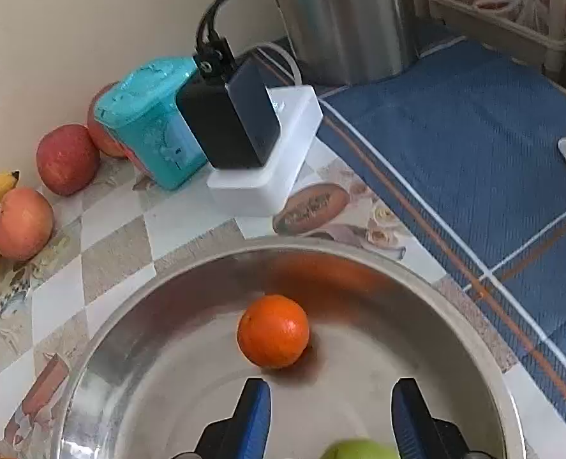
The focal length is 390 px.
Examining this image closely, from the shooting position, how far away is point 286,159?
26.3 centimetres

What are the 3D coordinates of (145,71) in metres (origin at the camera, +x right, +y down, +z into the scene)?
(-0.112, -0.130, 0.286)

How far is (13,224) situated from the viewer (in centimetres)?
30.8

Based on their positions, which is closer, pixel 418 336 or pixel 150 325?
pixel 418 336

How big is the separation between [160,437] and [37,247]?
0.814 feet

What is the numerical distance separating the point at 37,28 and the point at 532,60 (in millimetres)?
539

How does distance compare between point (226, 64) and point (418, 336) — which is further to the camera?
point (226, 64)

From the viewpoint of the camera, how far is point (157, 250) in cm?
27.6

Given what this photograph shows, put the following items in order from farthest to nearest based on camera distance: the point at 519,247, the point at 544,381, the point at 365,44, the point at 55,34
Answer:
the point at 55,34
the point at 365,44
the point at 519,247
the point at 544,381

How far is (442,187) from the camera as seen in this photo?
0.765ft

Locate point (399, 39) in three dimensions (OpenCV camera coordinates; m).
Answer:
(0.101, -0.180, 0.320)

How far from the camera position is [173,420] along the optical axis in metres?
0.19

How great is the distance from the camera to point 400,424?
0.310ft

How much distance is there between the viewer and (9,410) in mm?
234

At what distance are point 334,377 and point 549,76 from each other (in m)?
0.39

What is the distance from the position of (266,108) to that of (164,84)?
3.29 inches

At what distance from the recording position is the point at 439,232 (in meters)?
0.21

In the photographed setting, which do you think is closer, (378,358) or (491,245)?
(378,358)

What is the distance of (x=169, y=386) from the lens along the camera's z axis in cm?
20.5

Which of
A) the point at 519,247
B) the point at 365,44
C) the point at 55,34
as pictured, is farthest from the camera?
the point at 55,34

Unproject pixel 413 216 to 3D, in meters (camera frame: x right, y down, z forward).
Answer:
(0.078, -0.009, 0.226)

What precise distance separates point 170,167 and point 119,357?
15.4cm

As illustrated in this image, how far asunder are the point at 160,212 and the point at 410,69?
255 millimetres
